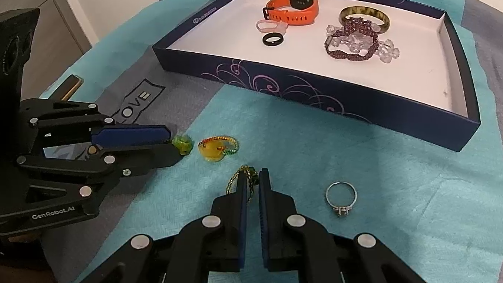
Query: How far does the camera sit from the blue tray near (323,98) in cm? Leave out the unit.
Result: 15
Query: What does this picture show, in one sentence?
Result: Black robot grippers are handling small pieces of jewellery on a striped cloth beside a box of bracelets.
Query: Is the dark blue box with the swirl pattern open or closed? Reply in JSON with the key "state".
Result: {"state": "open"}
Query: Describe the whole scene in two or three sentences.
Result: A black robotic gripper reaches over a blue and grey striped cloth where a ring and some small colourful jewellery pieces lie. Behind them is a dark blue box with a white interior and swirling decoration, holding bracelets and an orange band. Another black gripper comes in from the left.
